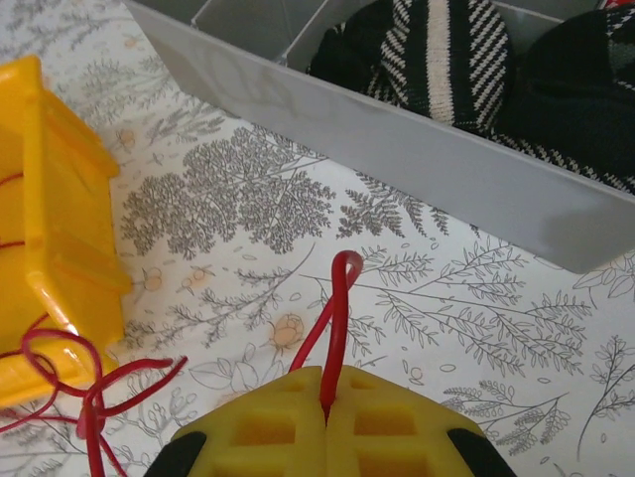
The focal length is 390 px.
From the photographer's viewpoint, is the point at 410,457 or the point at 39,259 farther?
the point at 39,259

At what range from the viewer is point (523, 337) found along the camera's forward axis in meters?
0.203

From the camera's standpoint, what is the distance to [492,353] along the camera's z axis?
0.664 feet

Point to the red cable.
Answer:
(338,298)

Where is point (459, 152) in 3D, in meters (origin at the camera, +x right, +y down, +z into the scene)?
(0.062, -0.038, 0.171)

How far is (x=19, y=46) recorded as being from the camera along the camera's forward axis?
1.122 ft

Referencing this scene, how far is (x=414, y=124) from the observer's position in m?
0.170

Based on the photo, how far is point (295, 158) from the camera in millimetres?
262

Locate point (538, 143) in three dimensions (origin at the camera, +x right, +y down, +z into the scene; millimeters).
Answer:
(91, -39, 160)

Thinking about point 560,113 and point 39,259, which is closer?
point 560,113

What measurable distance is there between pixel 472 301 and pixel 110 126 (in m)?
0.284

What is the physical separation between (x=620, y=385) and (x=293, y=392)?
0.195m

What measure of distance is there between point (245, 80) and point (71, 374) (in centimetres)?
18.2

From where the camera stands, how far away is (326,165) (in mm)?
257

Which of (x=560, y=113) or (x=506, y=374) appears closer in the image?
(x=560, y=113)

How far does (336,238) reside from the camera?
0.237 metres

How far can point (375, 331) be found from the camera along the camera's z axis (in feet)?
0.703

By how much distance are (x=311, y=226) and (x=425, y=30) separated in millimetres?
122
